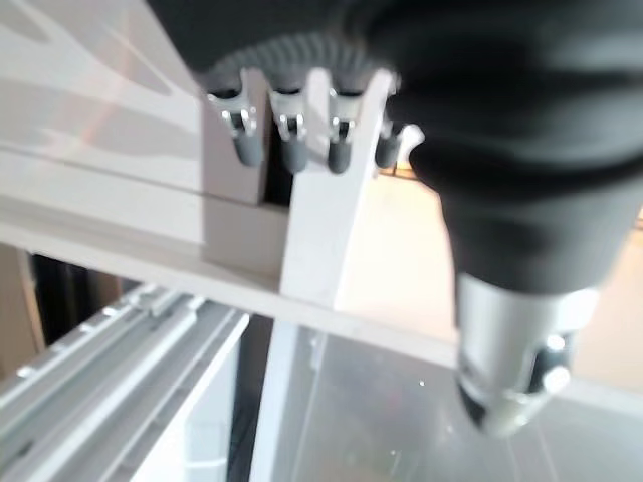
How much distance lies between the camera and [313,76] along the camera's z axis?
162 millimetres

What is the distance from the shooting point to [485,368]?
85 mm

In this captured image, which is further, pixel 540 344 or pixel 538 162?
pixel 540 344

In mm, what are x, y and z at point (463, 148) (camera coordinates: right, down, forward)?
(24, -20, 57)

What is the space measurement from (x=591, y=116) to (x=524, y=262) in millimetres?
28

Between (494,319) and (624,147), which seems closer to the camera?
(624,147)

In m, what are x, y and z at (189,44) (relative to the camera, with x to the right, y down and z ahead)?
(-0.032, -0.049, 0.073)

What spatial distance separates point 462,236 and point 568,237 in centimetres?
1.8

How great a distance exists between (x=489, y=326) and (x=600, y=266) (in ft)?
0.084

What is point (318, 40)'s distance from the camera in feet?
0.203

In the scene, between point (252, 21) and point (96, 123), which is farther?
point (96, 123)

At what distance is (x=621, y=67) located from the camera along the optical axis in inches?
1.66

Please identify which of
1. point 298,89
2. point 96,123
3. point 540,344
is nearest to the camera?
point 540,344

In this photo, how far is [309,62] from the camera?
71 millimetres

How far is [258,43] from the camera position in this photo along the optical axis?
66 millimetres

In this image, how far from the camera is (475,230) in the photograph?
6.4cm

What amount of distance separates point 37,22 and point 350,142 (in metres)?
0.234

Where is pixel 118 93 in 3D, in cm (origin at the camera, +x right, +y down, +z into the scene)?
(-14.4, -11.3, 21.6)

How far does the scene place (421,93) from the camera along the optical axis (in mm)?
55

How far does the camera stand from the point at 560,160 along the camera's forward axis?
0.162ft

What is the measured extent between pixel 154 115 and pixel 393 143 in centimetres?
16.7

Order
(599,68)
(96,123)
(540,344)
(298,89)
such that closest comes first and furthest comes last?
(599,68)
(540,344)
(298,89)
(96,123)

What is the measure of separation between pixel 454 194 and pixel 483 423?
0.261ft
